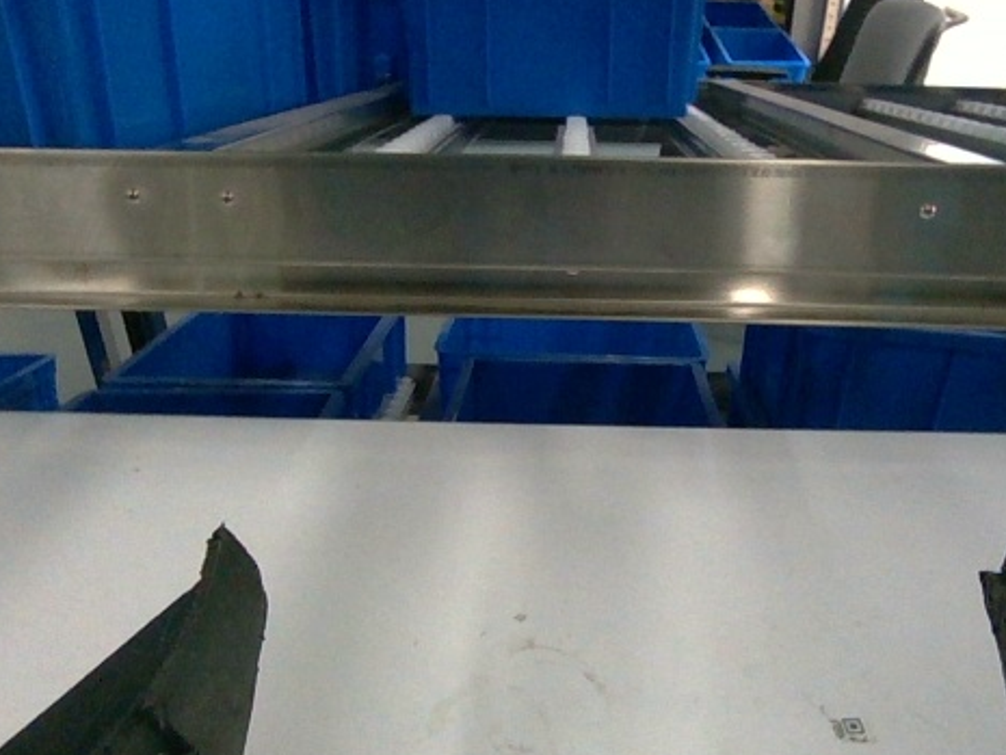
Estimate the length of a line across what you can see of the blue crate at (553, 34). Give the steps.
True span ~ 30.8 cm
Endpoints: (407, 34), (697, 34)
Span in pixels = 697 - 407 = 290 px
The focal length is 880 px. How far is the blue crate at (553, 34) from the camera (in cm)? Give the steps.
Distance from the camera = focal length * true span / span in pixels = 880 * 30.8 / 290 = 93.5 cm
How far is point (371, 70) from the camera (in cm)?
102.6
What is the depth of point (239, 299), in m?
0.540
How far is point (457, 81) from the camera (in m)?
0.949
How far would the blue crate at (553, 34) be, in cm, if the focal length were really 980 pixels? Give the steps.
Distance from the camera = focal length * true span / span in pixels = 980 * 30.8 / 290 = 104.1 cm
